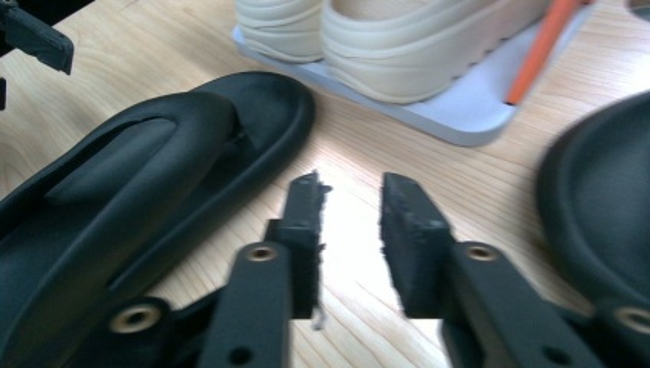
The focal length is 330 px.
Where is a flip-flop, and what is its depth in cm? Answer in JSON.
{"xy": [105, 218], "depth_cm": 14.7}
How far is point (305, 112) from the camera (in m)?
0.214
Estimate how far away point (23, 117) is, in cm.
31.4
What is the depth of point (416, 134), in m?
0.206
